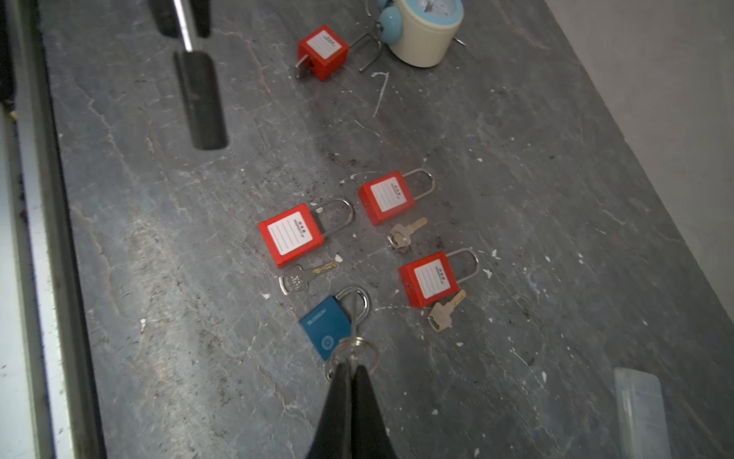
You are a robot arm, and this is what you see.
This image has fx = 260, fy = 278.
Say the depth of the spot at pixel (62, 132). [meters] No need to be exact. Around 0.22 m
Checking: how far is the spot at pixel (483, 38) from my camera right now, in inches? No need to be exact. Around 15 in
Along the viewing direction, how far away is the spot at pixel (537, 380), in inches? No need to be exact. Around 11 in
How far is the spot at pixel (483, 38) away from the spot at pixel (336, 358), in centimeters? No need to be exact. Around 46 cm
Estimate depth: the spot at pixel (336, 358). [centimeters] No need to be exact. Around 22 cm
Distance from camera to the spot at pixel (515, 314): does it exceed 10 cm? Yes
